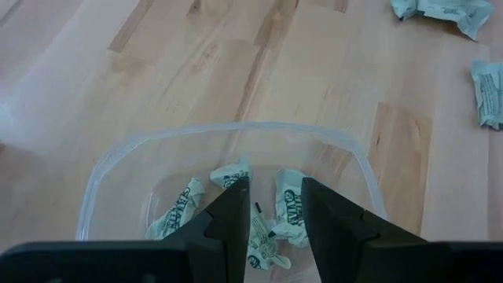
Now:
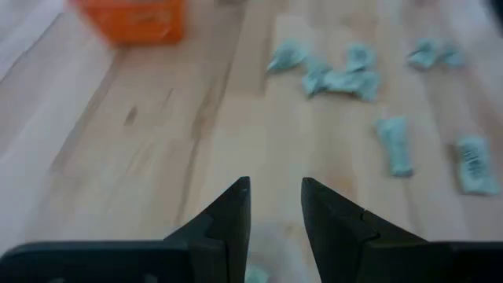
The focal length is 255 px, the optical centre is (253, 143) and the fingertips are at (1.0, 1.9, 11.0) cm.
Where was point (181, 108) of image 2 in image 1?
[249, 8]
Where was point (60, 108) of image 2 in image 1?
out of view
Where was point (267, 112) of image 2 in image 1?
[346, 31]
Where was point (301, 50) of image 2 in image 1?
out of view
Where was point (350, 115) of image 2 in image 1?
[444, 51]
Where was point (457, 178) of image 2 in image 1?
out of view
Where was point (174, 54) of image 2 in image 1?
out of view
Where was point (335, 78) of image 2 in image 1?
[436, 2]
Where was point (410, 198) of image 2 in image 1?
[494, 156]
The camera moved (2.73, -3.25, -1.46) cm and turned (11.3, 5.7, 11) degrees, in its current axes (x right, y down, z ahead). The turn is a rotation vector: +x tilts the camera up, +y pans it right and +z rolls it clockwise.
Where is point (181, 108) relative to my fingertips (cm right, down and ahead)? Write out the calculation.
Match in image 1: (249, 8)
Lens distortion: small
Corrected for the turn = (249, 8) rotated by (-11.3, -5.7, -11) degrees = (205, 71)
Parallax in y = 71 - 108 = -37 px
Pixels from centre = 71 - 143 = -72 px
Depth = (focal length * move down - pixels from centre * move ahead) / parallax = (255 * (-3.25) - (-72) * (-1.46)) / (-37) = (-828.75 - 105.12) / (-37) = -933.87 / (-37) = 25.2 cm
Right of the camera = (x - centre x) * depth / focal length = (181 - 253) * 25.2 / 255 = -7.1 cm
Down from the camera = (y - centre y) * depth / focal length = (108 - 143) * 25.2 / 255 = -3.5 cm
From the fingertips = (right, down, depth) - fingertips = (-7.1, -3.5, 25.2) - (1.0, 1.9, 11.0) = (-8.1, -5.4, 14.2) cm
If I closed now, would that point be between the fingertips? no
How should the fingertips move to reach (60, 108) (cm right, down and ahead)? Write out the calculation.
Match in image 1: out of view, so can't triangulate
Depth: about 24.7 cm
Right of the camera: about -18.9 cm
Down from the camera: about -3.5 cm
From the fingertips = (right, down, depth) - fingertips = (-18.9, -3.5, 24.7) - (1.0, 1.9, 11.0) = (-19.9, -5.4, 13.7) cm
If I closed now, would that point be between the fingertips? no
